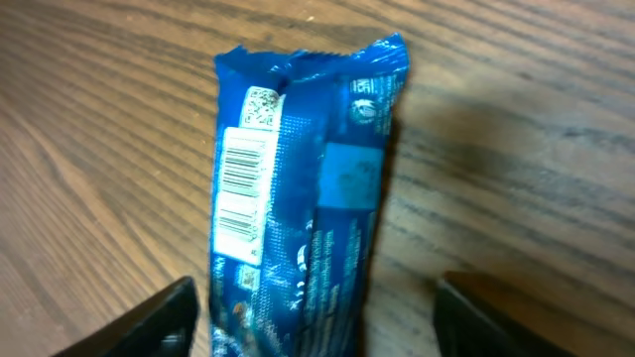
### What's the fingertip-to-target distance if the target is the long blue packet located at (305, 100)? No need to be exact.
approximately 6 cm

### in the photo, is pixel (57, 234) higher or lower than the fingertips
higher

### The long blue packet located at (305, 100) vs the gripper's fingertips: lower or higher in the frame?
higher

